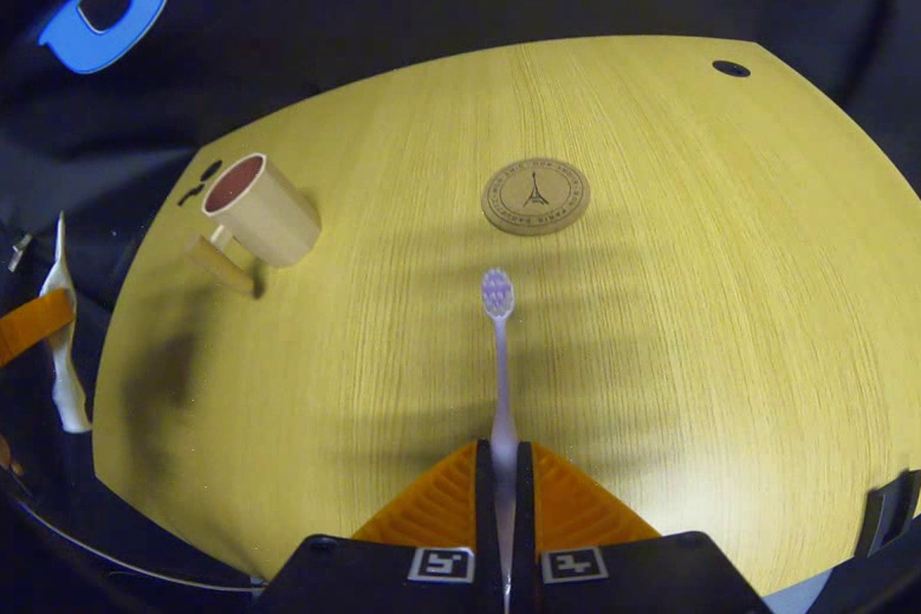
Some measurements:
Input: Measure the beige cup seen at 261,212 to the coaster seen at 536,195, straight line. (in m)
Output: About 0.236 m
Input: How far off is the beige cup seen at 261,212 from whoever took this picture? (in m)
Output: About 0.277 m
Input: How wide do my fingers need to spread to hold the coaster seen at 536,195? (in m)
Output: About 0.092 m
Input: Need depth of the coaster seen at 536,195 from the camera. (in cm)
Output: About 30.9 cm
